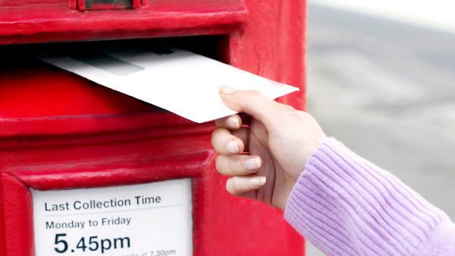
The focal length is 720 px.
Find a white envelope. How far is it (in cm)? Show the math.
Location: (162, 76)
Endpoints: (32, 53), (296, 90)
Size in the image = √((296 − 32)² + (90 − 53)²) = 267 px
Real size ≈ 21.0 cm
Depth = focal length × real size ÷ size in the image = 720 × 21.0 ÷ 267 = 56.6 cm
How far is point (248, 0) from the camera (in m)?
0.569
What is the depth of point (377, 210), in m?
0.519
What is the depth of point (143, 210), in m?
0.573
